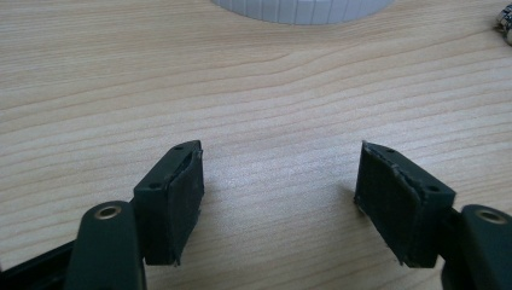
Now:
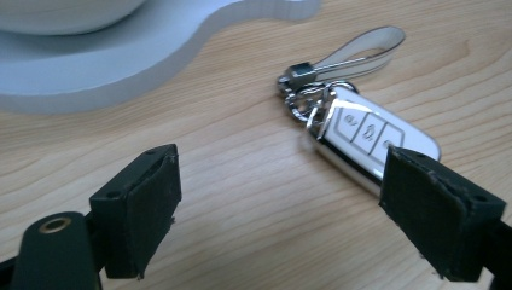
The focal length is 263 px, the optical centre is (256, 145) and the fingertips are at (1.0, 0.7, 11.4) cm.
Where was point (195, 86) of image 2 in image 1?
[408, 15]
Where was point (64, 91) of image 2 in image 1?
out of view
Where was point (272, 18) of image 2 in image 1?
out of view
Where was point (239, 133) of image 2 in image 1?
[462, 55]
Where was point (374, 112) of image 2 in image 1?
out of view
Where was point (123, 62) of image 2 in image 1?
out of view
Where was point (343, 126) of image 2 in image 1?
out of view
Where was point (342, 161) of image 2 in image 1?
out of view
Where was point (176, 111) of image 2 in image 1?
[397, 32]
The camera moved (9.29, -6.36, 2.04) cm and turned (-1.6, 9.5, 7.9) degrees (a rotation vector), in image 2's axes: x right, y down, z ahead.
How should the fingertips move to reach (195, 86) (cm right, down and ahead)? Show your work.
Same point in image 1: (408, 15)
Lens distortion: small
Without the rotation = (408, 15) rotated by (1.6, -9.5, -7.9) degrees = (338, 0)
Shift in x = 338 - 195 = 143 px
Pixels from centre = 338 - 256 = 82 px
Depth = (focal length × move right - pixels from centre × move ahead) / shift = (263 × 9.29 - 82 × 2.04) / 143 = (2443.27 - 167.28) / 143 = 2275.99 / 143 = 15.9 cm
Right of the camera = (x - centre x) × depth / focal length = (195 - 256) × 15.9 / 263 = -3.7 cm
Down from the camera = (y - centre y) × depth / focal length = (86 - 145) × 15.9 / 263 = -3.6 cm
From the fingertips = (right, down, depth) - fingertips = (-3.7, -3.6, 15.9) - (1.0, 0.7, 11.4) = (-4.7, -4.3, 4.5) cm
Between the fingers? no
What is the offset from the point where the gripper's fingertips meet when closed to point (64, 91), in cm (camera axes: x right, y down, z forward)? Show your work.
Same point in image 1: out of view, so can't triangulate
Depth ≈ 13.1 cm
Right of the camera = (x - centre x) × depth / focal length = (64 - 256) × 13.1 / 263 = -9.6 cm
Down from the camera = (y - centre y) × depth / focal length = (91 - 145) × 13.1 / 263 = -2.7 cm
From the fingertips = (right, down, depth) - fingertips = (-9.6, -2.7, 13.1) - (1.0, 0.7, 11.4) = (-10.6, -3.4, 1.7) cm
Between the fingers? no
